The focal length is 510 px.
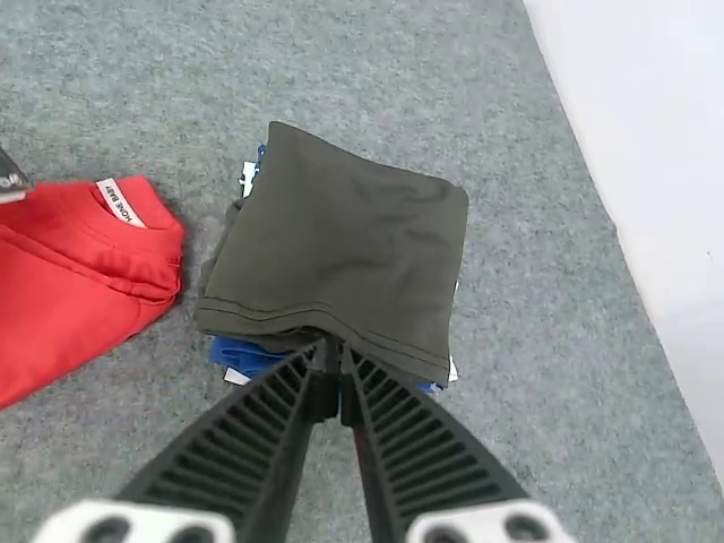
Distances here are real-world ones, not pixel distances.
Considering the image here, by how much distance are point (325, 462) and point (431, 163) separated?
0.890 ft

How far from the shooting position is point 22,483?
0.888 ft

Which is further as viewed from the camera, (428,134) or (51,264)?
(428,134)

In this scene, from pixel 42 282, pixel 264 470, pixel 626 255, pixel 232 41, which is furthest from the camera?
pixel 626 255

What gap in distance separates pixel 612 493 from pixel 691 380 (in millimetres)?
143

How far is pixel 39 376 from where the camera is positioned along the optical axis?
274mm

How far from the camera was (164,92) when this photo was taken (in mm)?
387

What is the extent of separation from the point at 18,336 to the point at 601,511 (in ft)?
1.360

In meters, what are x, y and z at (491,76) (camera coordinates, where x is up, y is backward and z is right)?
(0.206, -0.539, 0.125)

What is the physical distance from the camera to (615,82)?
51.6 cm

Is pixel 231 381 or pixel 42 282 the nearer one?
pixel 42 282

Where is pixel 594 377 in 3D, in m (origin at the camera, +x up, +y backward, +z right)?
(-0.091, -0.443, 0.192)

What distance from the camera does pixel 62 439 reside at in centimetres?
28.5

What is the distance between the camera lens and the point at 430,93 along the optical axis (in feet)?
1.623

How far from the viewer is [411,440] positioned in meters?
0.096

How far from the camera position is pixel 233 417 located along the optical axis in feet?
0.325

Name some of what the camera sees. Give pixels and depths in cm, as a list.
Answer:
- folded dark olive shirt [339,249]: 34.1 cm
